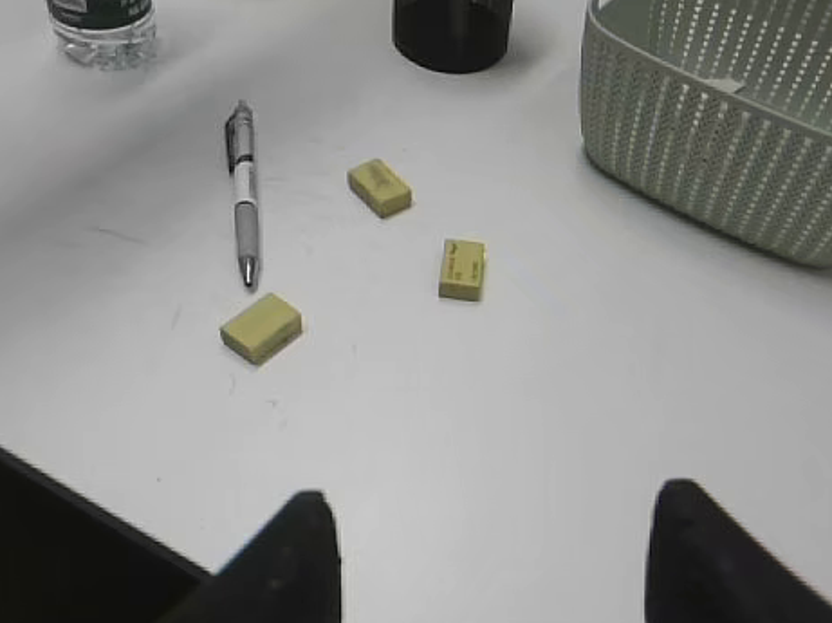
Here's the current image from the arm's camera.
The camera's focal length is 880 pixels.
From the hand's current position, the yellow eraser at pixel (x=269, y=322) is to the left.
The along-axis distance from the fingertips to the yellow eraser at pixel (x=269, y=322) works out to 11.5 in.
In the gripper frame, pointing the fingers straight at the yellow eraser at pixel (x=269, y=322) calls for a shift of 4.0 in to the left and 3.1 in down.
